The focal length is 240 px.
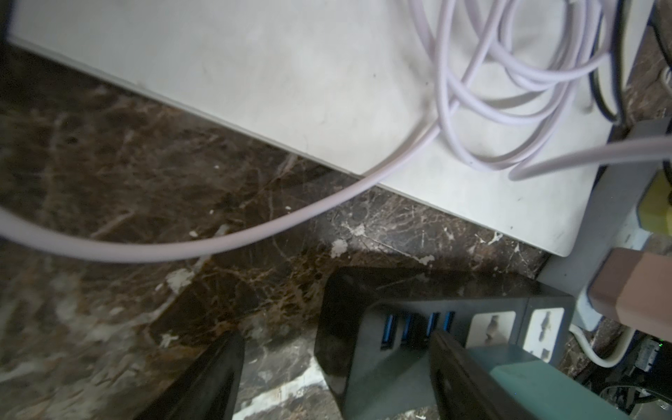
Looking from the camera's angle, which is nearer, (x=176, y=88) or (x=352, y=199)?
(x=176, y=88)

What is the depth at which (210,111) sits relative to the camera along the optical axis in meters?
0.071

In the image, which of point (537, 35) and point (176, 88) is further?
point (537, 35)

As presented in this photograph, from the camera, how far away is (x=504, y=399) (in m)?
0.061

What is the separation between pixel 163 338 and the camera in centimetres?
8.7

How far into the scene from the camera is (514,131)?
0.124 m

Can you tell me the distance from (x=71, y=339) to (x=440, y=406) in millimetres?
127

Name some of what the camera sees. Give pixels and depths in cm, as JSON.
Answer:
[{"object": "black power strip", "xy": [411, 305], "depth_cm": 9.1}]

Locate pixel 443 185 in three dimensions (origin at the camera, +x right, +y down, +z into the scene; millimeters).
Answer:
(52, -11, 111)

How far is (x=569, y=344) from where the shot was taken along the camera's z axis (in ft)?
0.731

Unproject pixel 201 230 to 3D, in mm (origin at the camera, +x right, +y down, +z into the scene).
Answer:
(-48, 7, 87)

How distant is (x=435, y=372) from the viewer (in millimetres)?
89

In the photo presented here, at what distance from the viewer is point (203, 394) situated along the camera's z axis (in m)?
0.069

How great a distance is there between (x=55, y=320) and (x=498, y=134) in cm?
19.1

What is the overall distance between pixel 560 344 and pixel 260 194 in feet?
0.649

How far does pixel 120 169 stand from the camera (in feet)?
0.246

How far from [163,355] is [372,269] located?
0.090m

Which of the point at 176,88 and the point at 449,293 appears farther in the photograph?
the point at 449,293
